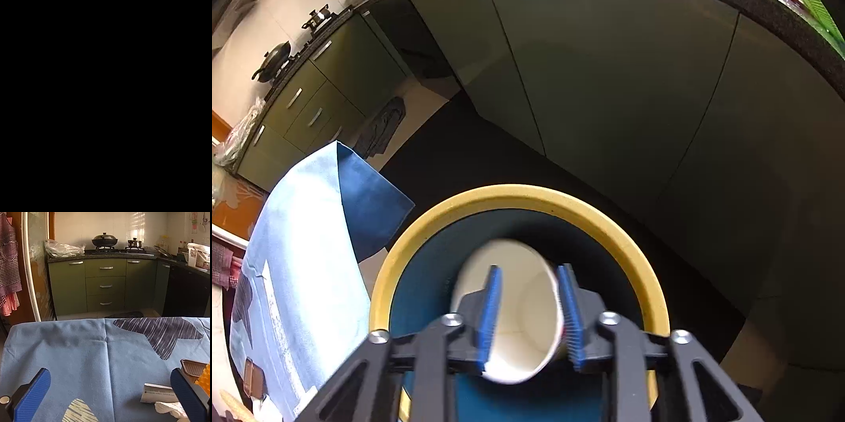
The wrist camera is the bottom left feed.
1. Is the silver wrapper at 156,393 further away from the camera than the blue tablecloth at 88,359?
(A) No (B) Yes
A
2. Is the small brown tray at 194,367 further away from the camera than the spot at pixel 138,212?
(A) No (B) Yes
A
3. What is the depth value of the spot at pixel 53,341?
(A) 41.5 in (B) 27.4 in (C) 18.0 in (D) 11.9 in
D
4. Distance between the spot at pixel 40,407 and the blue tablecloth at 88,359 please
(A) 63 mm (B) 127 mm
B
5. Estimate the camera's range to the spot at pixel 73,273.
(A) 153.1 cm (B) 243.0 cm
A
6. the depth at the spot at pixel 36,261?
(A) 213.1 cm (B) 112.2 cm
B
